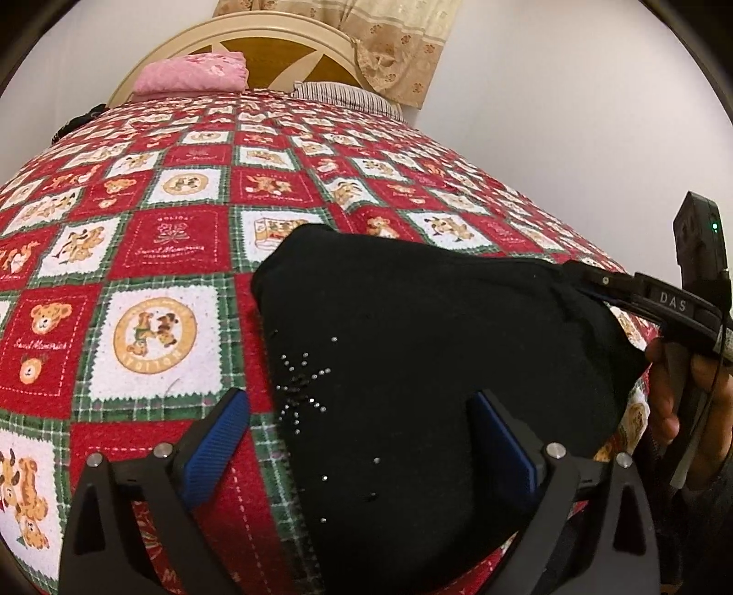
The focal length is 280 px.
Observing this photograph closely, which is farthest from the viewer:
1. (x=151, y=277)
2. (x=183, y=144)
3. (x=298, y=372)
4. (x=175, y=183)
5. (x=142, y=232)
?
(x=183, y=144)

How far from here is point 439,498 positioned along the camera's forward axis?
7.6 centimetres

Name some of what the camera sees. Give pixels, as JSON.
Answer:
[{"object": "cream arched headboard", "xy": [257, 41]}, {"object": "pink pillow", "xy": [192, 73]}]

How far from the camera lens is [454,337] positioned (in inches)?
4.63

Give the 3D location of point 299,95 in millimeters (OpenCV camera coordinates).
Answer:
(-279, -1049, 1041)

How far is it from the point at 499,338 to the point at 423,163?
527 mm

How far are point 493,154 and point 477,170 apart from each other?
3.555 ft

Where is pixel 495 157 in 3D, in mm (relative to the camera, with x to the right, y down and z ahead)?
(941, -1059, 1536)

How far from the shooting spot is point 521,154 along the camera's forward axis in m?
1.334

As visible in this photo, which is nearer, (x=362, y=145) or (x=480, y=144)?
(x=362, y=145)

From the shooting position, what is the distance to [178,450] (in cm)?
6.6

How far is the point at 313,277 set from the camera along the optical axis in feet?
0.394

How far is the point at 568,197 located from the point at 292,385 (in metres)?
1.693

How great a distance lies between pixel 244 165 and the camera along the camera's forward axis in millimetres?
282

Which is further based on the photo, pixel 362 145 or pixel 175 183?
pixel 362 145

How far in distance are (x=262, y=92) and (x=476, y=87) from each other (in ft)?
5.159

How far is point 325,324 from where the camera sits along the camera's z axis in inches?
4.23

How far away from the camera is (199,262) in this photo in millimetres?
162
